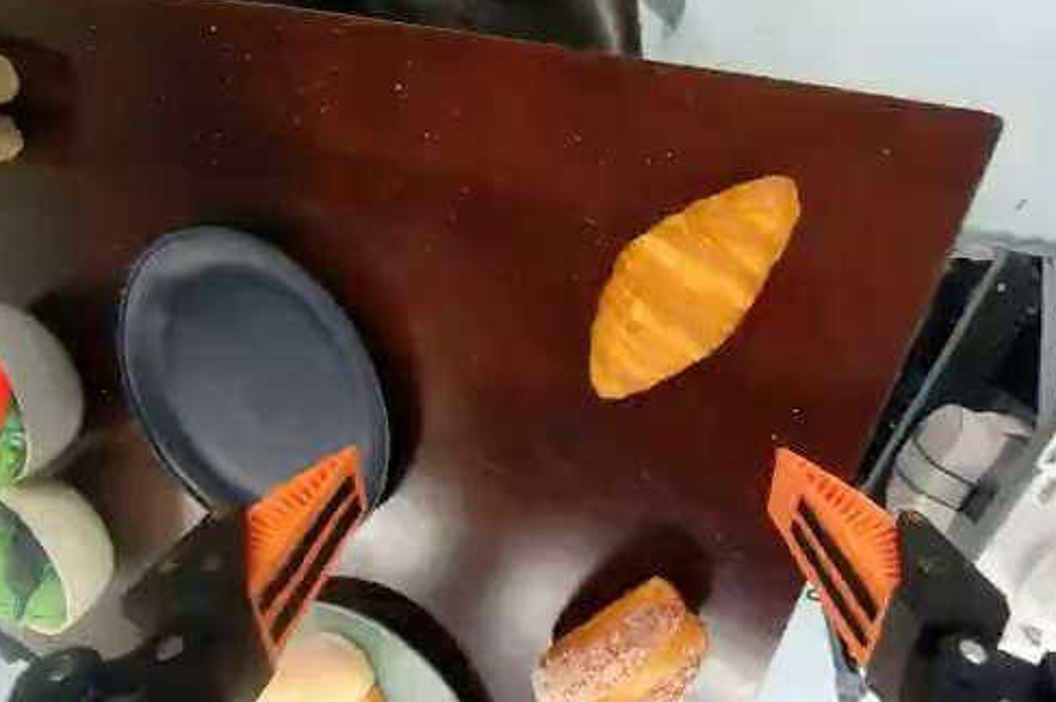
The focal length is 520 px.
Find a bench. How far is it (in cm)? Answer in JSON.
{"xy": [460, 144], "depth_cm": 29.9}
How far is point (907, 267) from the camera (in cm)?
24.9
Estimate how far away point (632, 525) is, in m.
0.337
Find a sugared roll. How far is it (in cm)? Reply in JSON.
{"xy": [623, 664], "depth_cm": 30.3}
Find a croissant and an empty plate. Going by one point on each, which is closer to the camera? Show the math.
Croissant: at (692, 287), depth ≈ 24.2 cm
Empty plate: at (254, 360), depth ≈ 39.0 cm
Depths: 24.2 < 39.0
Closer: croissant
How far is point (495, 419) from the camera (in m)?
0.346
